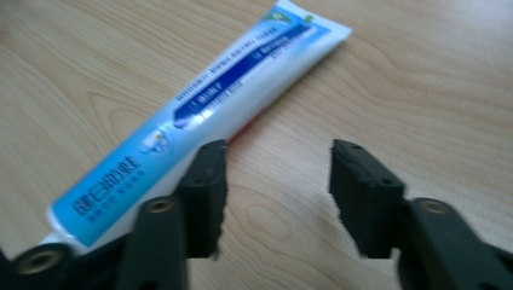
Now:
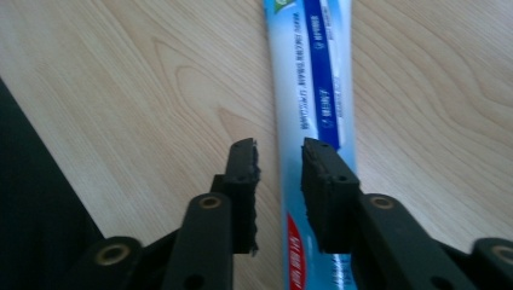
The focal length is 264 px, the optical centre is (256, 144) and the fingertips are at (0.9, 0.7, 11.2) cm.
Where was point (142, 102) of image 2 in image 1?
[77, 150]
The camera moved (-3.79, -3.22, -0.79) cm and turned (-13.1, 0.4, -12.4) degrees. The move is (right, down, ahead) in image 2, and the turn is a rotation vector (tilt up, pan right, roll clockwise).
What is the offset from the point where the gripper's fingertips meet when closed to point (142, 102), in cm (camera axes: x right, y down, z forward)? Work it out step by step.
In image 1: (77, 150)
Lens distortion: small
With the camera's turn undone = (77, 150) rotated by (13.1, -0.4, 12.4) degrees = (77, 48)
Shift in x = 77 − 142 = -65 px
Pixels from centre = 77 − 256 = -179 px
Depth = (focal length × move right − pixels from centre × move ahead) / shift = (264 × (-3.79) − (-179) × (-0.79)) / (-65) = (-1000.56 − 141.41) / (-65) = -1141.97 / (-65) = 17.6 cm
Right of the camera = (x − centre x) × depth / focal length = (142 − 256) × 17.6 / 264 = -7.6 cm
Down from the camera = (y − centre y) × depth / focal length = (102 − 144) × 17.6 / 264 = -2.8 cm
Offset = (right, down, depth) − fingertips = (-7.6, -2.8, 17.6) − (0.9, 0.7, 11.2) = (-8.5, -3.5, 6.4) cm
Between the fingers? no
